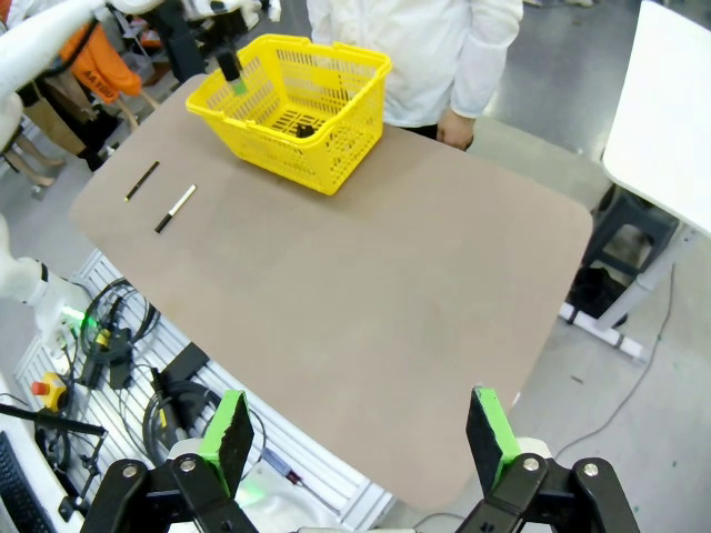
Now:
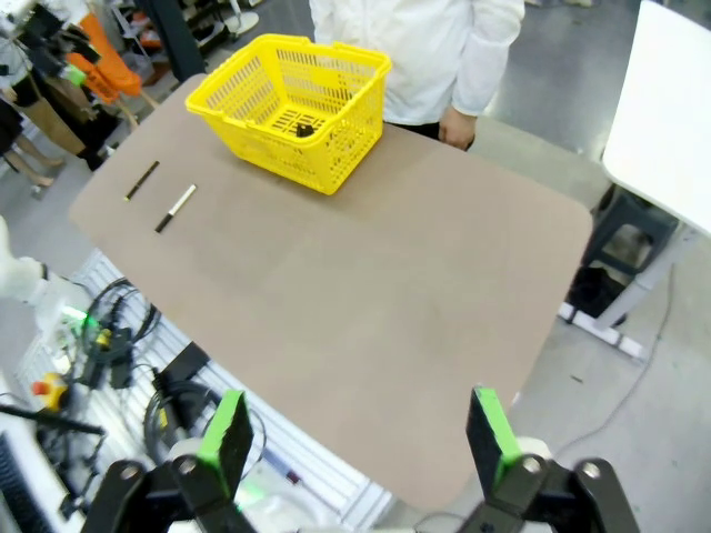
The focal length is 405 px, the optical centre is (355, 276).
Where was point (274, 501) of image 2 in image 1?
[275, 501]
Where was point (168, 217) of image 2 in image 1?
[167, 217]
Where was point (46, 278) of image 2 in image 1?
[45, 278]
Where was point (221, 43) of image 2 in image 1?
[221, 44]
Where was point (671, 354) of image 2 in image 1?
[671, 355]
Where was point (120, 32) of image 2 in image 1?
[120, 32]
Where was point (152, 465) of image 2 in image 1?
[152, 465]
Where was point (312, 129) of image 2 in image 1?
[312, 129]
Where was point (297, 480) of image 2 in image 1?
[297, 480]
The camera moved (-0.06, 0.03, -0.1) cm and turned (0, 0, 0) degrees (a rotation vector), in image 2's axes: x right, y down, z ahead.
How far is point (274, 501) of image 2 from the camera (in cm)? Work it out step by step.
Same point in image 1: (275, 501)
Lens distortion: too large to triangulate
Depth ~ 65.0 cm
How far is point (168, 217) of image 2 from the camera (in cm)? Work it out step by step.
Same point in image 1: (167, 217)
Lens distortion: too large to triangulate
Depth ~ 82.4 cm
